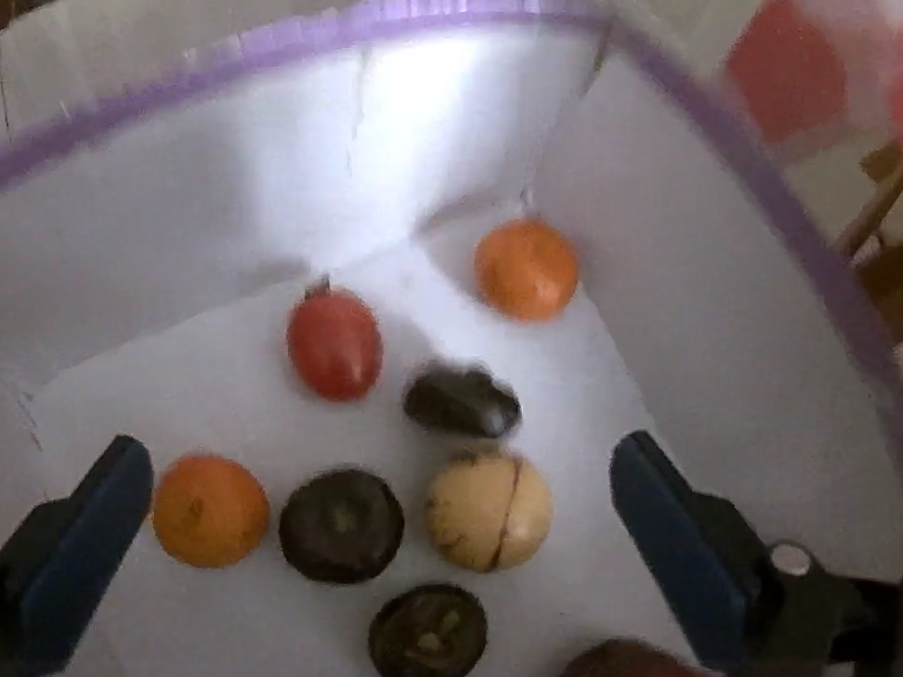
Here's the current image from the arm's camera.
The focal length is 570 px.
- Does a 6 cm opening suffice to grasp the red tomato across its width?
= Yes
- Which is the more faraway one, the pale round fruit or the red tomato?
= red tomato
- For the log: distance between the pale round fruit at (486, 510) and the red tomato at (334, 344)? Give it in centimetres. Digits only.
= 7.5
